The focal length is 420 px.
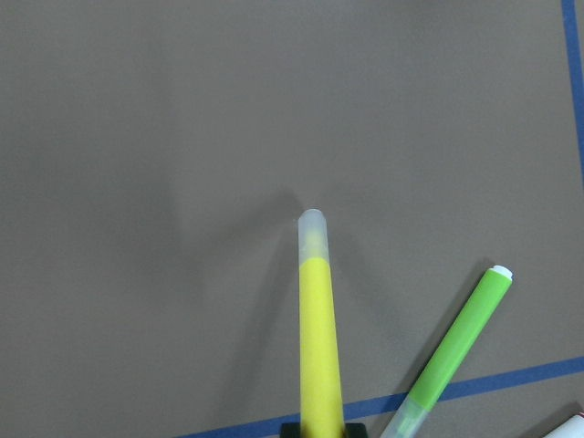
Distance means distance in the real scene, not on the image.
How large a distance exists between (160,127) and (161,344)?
0.387 ft

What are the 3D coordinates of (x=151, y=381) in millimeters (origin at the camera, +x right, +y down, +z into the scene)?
(-76, 87, 229)

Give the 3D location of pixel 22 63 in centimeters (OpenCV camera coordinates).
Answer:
(-14.0, -8.2, 21.9)

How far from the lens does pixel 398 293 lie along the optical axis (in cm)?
25.2

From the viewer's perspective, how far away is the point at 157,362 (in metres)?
0.229

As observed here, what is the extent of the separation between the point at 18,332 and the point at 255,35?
0.667 ft

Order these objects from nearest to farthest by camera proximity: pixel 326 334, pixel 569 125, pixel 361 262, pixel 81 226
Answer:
pixel 326 334
pixel 81 226
pixel 361 262
pixel 569 125

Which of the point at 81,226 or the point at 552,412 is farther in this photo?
the point at 552,412

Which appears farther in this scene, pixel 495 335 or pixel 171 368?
pixel 495 335

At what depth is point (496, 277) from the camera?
25.2 centimetres

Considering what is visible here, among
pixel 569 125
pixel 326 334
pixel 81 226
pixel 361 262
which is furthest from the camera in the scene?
pixel 569 125

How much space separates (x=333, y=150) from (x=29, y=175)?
163 millimetres

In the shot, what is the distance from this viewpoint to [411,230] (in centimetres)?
25.3

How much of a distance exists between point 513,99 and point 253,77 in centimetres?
16.2

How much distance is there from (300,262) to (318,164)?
0.221 feet

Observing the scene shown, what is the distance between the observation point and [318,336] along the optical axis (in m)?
0.166

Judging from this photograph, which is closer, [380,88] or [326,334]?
[326,334]

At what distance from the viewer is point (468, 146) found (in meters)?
0.259

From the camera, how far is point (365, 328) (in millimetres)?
248

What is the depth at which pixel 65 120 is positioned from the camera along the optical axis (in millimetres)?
222

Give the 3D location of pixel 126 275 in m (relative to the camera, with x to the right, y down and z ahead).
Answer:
(-0.089, 0.029, 0.227)

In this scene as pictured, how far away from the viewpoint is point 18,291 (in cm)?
21.8

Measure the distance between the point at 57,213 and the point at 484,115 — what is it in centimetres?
25.2
